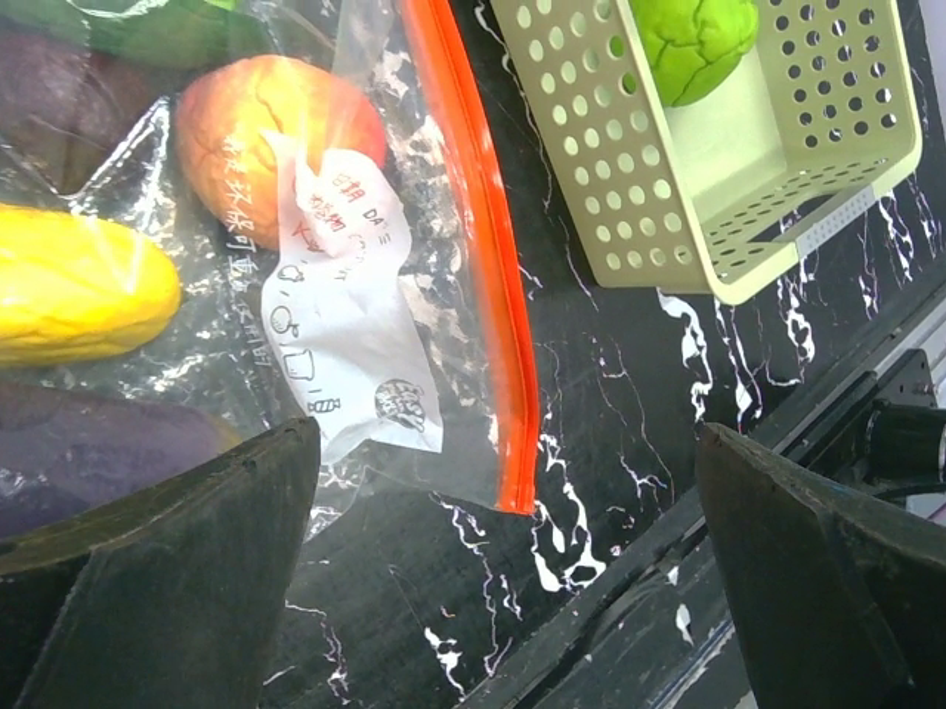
* **the green round fruit at 698,33 approach depth from the gripper tips (millimeters):** 221
* **the green round fruit at 698,33 left-right offset relative to the gripper (millimeters):** 87 right
